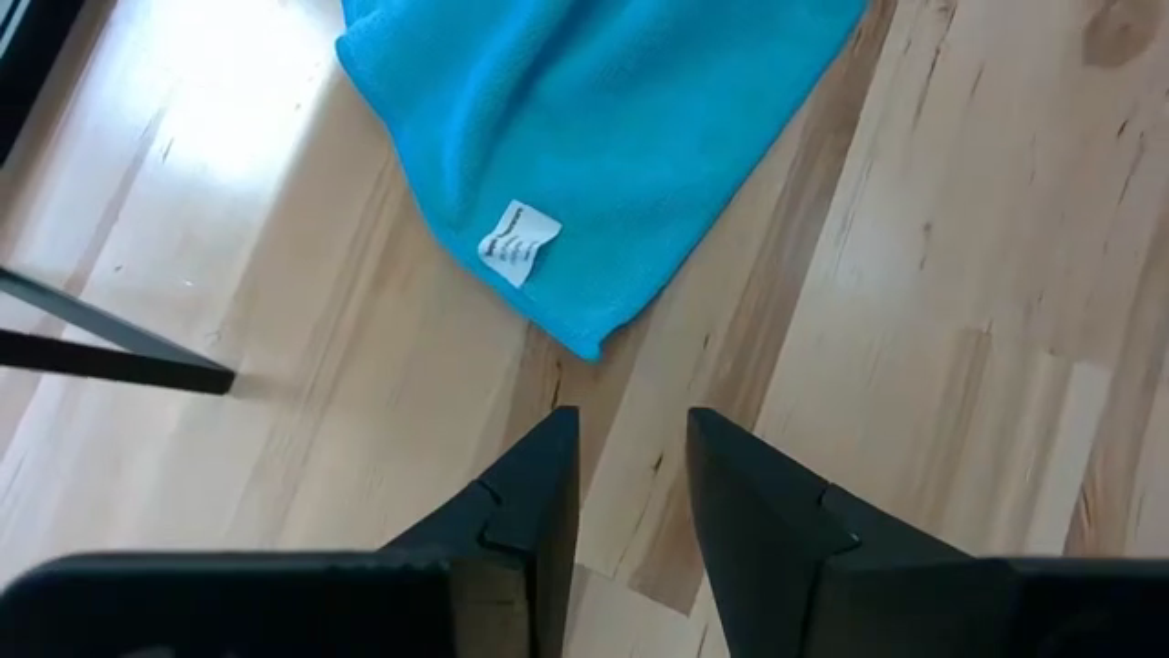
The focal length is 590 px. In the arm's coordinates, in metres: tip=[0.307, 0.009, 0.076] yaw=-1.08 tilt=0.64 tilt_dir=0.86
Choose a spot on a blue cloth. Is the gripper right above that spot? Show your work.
Blue cloth: pixel (585, 127)
Where the gripper would land: (693, 457)
Gap right in the picture ≈ -0.034 m
Gap up in the picture ≈ 0.123 m
Picture right, in the arm's axes = (cos(yaw), sin(yaw)) = (cos(-1.08), sin(-1.08)) = (0.471, -0.882)
Picture up, in the arm's axes = (-sin(yaw), cos(yaw)) = (0.882, 0.471)
Move = gap right * picture right + gap up * picture up = -0.034 * (0.471, -0.882) + 0.123 * (0.882, 0.471) = (0.092, 0.088) m
New position = tip + move = (0.307, 0.009) + (0.092, 0.088) = (0.399, 0.097) m
Distance to move = sqrt(0.092^2 + 0.088^2) = 0.127 m
Lined up (within 0.02 m)? 0.127 >= 0.02, so no
